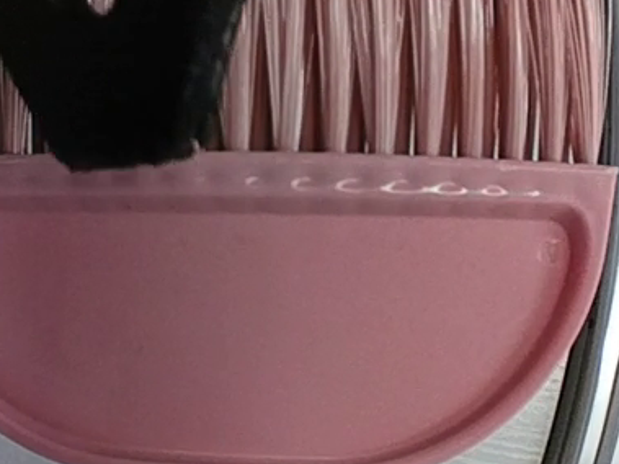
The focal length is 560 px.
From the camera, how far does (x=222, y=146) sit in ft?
0.25

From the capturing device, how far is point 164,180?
7.1cm

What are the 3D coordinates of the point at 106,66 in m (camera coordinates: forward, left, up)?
(0.048, 0.019, 0.016)

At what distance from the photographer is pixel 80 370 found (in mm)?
77

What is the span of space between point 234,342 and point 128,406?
2.0cm

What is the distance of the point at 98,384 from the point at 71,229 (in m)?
0.02

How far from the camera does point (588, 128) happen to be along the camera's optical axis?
7.6 centimetres

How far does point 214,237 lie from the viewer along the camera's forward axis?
7.4cm

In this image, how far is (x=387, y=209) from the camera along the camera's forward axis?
0.251ft

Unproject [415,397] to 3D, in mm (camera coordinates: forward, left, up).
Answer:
(83, -17, -26)

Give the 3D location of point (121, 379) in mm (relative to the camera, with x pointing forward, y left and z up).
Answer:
(77, 27, -22)

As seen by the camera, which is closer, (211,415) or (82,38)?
(82,38)

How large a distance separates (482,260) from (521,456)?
0.632ft

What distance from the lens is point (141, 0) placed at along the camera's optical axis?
4.5cm

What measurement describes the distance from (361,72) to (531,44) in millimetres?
26

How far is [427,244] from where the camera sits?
78mm

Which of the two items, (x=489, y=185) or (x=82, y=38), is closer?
(x=82, y=38)

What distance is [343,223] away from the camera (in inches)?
3.00
